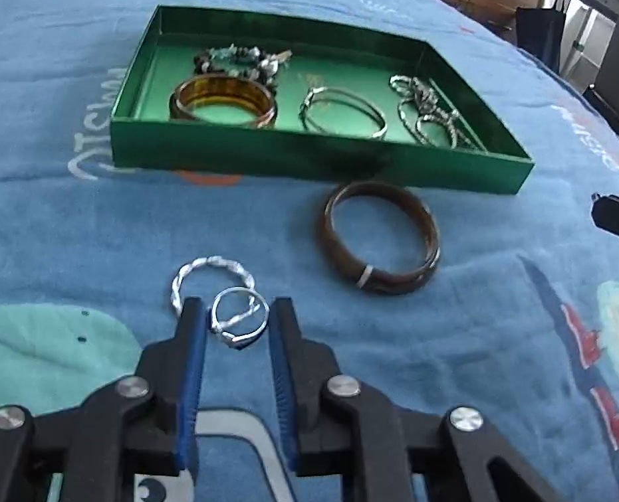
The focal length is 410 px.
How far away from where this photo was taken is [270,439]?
15.8 cm

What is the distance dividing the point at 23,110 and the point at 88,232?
0.461 ft

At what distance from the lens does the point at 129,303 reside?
17.5cm

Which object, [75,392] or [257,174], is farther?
[257,174]

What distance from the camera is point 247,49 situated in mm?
331

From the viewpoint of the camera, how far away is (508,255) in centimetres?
25.4

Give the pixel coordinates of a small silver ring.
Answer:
(239, 319)

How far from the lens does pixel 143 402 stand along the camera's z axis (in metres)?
0.073

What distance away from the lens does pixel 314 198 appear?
0.796ft

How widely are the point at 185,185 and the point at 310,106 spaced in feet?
0.444

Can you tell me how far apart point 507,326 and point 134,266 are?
0.683 ft

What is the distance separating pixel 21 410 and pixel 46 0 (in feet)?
1.842

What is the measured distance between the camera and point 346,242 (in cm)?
22.7

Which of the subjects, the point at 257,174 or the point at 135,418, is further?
the point at 257,174

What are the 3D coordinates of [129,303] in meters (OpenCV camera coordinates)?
(-0.082, 0.026, 0.175)

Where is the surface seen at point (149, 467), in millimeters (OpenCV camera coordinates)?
(-29, 44, 69)

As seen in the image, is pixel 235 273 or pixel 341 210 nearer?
pixel 235 273

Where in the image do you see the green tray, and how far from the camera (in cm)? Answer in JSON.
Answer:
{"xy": [310, 159], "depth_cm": 24.0}

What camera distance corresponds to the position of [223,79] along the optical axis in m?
0.283
